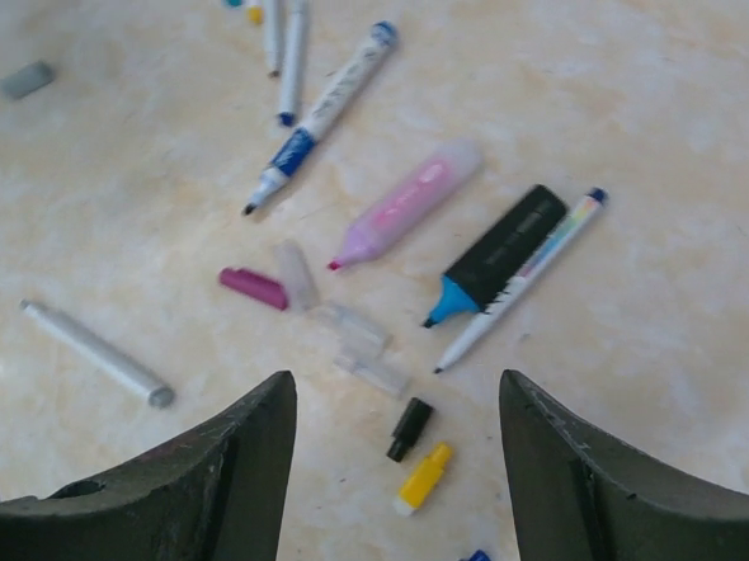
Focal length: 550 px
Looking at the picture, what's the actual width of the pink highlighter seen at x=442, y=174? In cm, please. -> 2.2 cm
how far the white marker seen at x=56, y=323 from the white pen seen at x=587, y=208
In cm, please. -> 31.1 cm
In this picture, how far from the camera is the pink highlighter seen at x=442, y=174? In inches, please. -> 11.8 in
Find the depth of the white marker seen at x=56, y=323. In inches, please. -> 12.6 in
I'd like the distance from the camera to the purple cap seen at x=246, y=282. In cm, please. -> 30.7 cm
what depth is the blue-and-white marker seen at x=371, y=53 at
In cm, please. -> 31.7 cm
